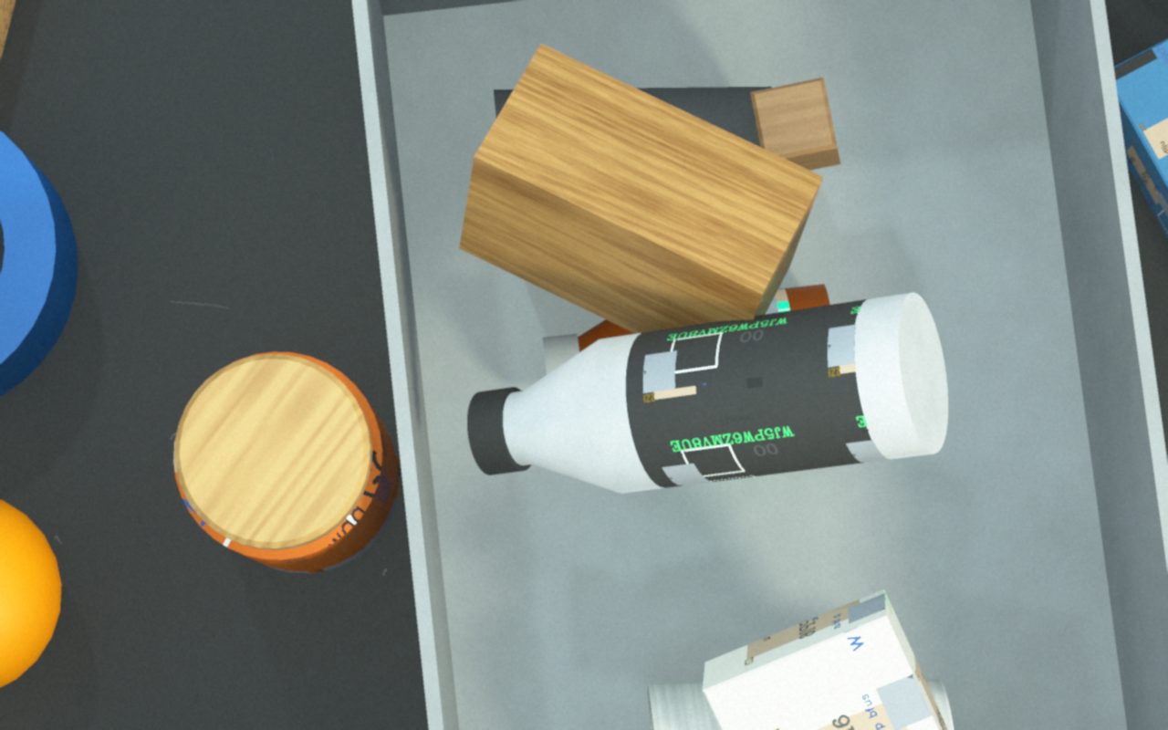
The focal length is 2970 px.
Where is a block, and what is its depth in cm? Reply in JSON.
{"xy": [631, 203], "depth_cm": 99.6}
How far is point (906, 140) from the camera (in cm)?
114.5
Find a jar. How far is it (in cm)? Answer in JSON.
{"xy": [286, 463], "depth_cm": 100.9}
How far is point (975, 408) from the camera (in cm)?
113.2
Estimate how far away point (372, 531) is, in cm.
109.1
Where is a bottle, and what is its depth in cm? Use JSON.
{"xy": [728, 400], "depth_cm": 98.8}
